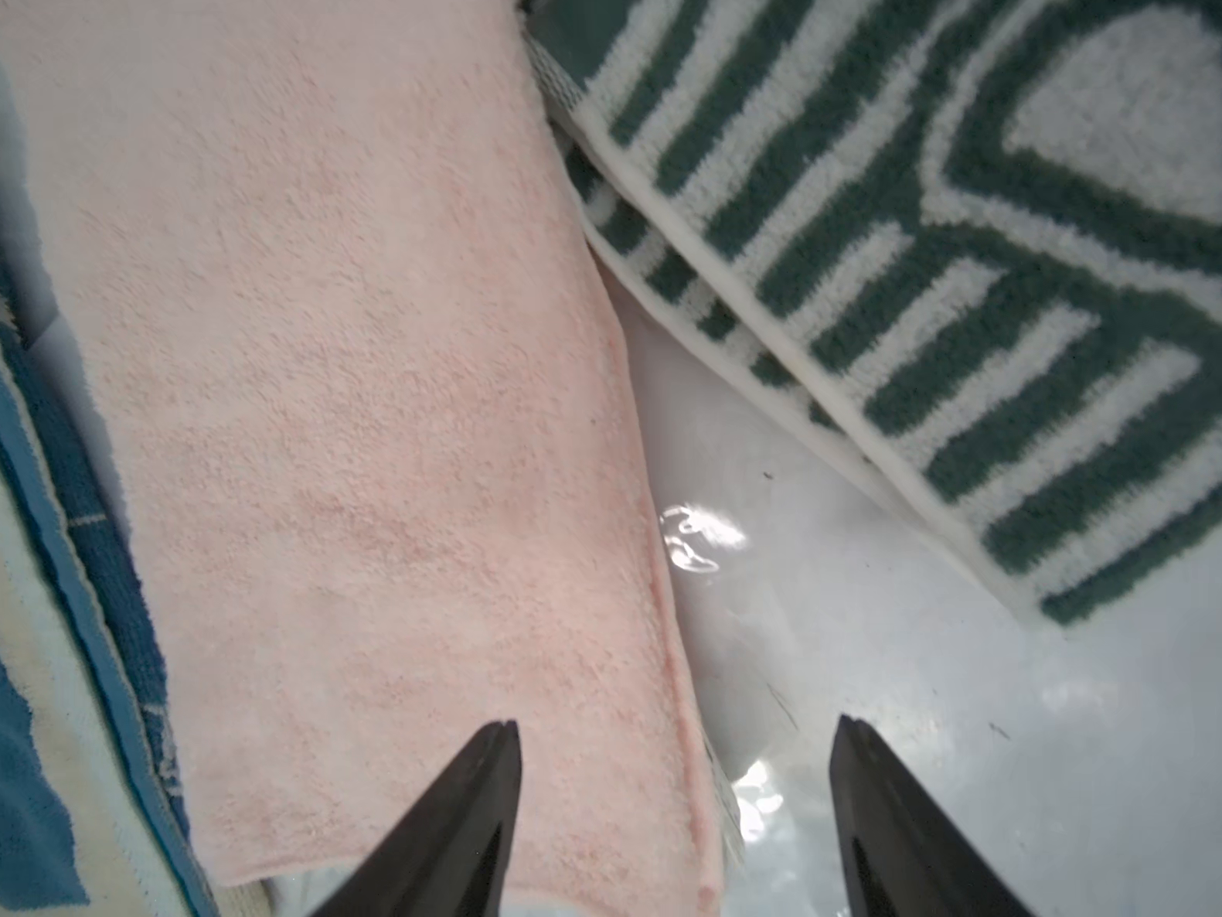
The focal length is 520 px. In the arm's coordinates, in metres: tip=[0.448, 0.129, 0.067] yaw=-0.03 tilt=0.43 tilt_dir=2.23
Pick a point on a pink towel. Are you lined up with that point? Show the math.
Pink towel: at (356, 391)
Spot straight below the gripper: (734, 632)
Gap right in the picture ≈ -0.104 m
Gap up in the picture ≈ 0.059 m
Picture right, in the arm's axes = (cos(yaw), sin(yaw)) = (cos(-0.03), sin(-0.03)) = (1.000, -0.030)
Picture up, in the arm's axes = (-sin(yaw), cos(yaw)) = (0.030, 1.000)
Move = gap right × picture right + gap up × picture up = -0.104 × (1.000, -0.030) + 0.059 × (0.030, 1.000) = (-0.102, 0.062) m
Target = tip + move = (0.448, 0.129) + (-0.102, 0.062) = (0.346, 0.191) m
Distance to move = √((-0.102)² + 0.062²) = 0.119 m
Lined up (within 0.02 m)? 0.119 ≥ 0.02, so no
